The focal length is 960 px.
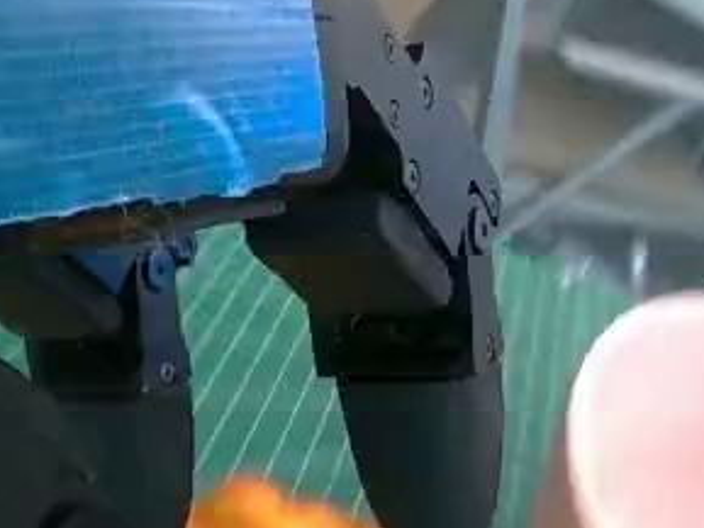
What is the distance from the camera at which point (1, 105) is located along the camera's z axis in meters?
0.06

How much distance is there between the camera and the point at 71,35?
0.216 ft

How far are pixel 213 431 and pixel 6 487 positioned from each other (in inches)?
8.52

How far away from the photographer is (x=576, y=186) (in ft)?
4.04

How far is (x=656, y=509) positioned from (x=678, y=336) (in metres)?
0.05

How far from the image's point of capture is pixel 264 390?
0.32 m

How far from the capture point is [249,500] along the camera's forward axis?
221 millimetres

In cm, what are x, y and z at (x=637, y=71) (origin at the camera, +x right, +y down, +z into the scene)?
(32.4, -21.8, 111.6)

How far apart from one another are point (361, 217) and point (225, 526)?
0.12m

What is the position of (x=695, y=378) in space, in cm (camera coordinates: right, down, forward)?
(9.4, 3.2, 26.3)

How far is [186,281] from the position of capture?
13.92 inches

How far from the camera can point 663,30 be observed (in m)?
1.44

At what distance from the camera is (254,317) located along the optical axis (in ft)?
1.15

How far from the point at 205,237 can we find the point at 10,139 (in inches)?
12.59

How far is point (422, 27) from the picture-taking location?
4.653 ft

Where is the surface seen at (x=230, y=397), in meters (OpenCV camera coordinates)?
(-0.040, 0.044, 0.311)
